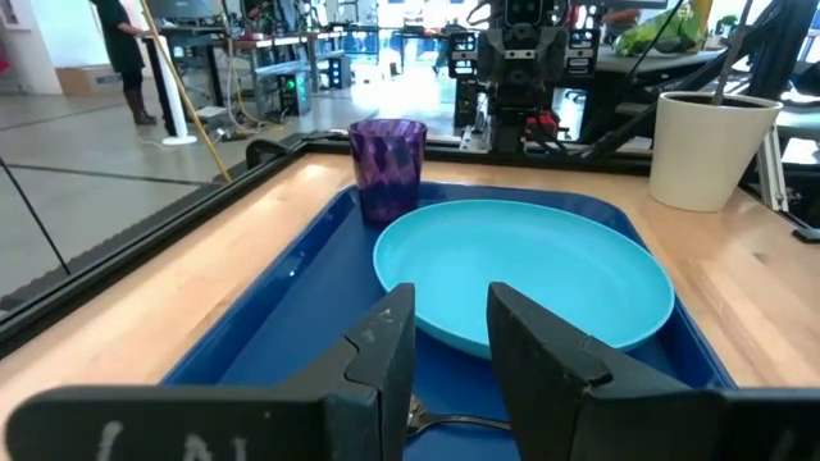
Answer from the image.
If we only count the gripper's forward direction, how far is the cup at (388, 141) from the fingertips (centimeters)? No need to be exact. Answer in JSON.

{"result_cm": 34}

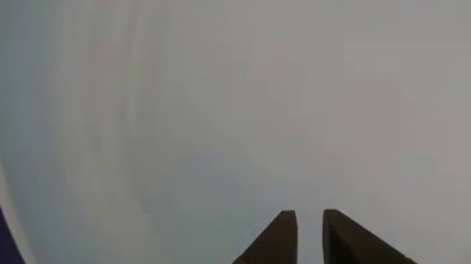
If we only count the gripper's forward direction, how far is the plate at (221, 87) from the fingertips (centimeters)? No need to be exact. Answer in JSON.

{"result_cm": 5}

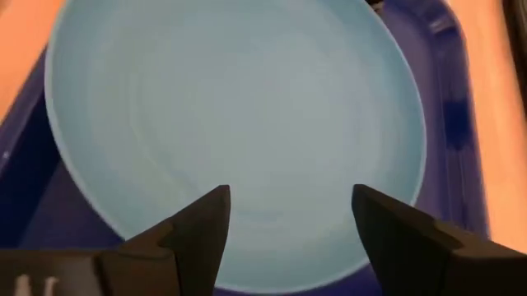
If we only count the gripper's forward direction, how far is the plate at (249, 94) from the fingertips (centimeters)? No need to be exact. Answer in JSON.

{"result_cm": 11}

